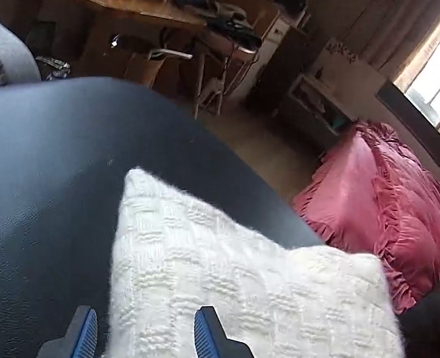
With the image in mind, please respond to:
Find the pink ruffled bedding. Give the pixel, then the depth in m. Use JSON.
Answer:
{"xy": [388, 211], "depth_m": 0.934}

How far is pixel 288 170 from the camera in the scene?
204.7cm

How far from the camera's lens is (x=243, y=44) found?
4.872 feet

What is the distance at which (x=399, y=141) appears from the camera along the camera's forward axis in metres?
2.271

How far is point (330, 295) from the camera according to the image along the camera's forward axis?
0.221 meters

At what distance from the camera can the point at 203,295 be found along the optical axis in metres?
0.174

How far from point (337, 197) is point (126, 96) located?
0.699 m

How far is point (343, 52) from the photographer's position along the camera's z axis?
7.812ft

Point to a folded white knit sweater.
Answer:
[235,333]

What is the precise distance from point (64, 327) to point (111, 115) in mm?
273

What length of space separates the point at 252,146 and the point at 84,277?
1.824 m

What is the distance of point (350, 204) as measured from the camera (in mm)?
846

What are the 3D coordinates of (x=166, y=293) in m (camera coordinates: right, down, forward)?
(-0.029, 0.065, 0.168)

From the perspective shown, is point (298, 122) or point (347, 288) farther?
point (298, 122)

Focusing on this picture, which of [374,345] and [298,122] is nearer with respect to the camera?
[374,345]

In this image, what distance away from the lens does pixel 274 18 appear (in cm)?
173.9

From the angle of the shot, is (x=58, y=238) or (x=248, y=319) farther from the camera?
(x=58, y=238)

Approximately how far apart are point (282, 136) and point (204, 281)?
2.343 metres

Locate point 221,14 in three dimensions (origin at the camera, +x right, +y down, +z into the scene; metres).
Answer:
(0.047, -0.823, 1.433)
